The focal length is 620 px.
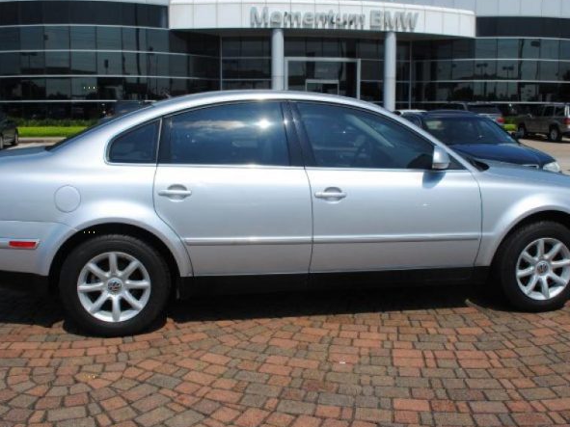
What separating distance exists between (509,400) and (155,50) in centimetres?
3109

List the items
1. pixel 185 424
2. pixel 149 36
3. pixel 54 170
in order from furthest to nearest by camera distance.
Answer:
pixel 149 36 > pixel 54 170 > pixel 185 424

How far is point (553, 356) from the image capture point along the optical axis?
13.6ft

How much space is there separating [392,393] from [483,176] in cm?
197

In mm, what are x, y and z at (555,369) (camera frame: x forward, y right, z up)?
(3941, 1690, -976)

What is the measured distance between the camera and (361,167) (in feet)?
15.1

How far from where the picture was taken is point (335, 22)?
32.9 m

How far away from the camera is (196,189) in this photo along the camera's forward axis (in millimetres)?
4309

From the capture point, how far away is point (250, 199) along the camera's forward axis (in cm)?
435

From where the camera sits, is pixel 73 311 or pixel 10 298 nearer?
pixel 73 311

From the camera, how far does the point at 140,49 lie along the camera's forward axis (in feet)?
104

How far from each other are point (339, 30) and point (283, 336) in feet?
103

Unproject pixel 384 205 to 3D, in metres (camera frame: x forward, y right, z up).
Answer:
(4.52, 0.73, 0.06)

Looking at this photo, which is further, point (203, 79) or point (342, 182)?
point (203, 79)

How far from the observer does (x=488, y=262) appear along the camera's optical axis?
480 centimetres

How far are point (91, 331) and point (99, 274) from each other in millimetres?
433

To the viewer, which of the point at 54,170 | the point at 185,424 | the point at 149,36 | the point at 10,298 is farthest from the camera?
the point at 149,36

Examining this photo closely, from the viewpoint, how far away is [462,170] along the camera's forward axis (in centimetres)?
475

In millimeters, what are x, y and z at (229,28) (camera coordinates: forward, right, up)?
(32545, -2991, 9902)

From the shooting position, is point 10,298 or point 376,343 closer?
point 376,343

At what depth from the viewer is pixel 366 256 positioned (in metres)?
4.56

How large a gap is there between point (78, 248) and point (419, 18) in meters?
33.6

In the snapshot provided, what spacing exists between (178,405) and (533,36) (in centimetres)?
3850
